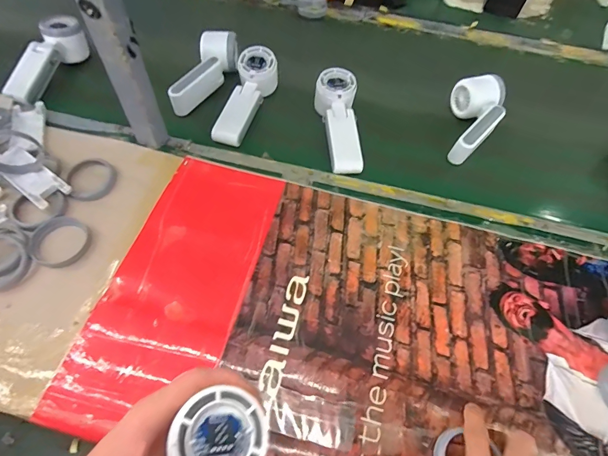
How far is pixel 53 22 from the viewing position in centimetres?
55.7

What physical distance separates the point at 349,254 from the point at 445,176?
0.376 metres

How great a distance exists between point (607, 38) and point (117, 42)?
0.840 m

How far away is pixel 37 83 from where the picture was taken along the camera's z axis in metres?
0.522

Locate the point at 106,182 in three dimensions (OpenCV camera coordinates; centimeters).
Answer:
(-24.7, -5.7, 43.5)

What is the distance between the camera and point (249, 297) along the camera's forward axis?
38.1 cm

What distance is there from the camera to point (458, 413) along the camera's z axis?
13.40 inches

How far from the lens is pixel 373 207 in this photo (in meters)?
0.456

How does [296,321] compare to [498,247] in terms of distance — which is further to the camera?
[498,247]

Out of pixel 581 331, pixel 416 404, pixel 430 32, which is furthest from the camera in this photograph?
pixel 430 32

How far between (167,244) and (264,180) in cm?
14.7

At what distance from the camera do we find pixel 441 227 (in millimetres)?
448

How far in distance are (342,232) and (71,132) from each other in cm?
38.4

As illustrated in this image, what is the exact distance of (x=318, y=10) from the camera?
69.8 centimetres

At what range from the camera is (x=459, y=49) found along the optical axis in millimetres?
693

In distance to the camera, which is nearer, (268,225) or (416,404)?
(416,404)

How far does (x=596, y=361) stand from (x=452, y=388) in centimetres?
15.7

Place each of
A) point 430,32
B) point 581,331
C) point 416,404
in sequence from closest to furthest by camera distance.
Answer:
point 416,404
point 581,331
point 430,32

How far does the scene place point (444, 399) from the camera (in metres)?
0.347

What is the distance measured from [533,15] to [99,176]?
85.3 centimetres

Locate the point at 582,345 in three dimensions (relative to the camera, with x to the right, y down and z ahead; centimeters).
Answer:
(28.9, 12.2, 38.5)

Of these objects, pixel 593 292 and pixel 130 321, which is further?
pixel 593 292

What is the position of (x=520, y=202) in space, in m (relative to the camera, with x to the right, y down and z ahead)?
(0.378, -0.044, 0.641)
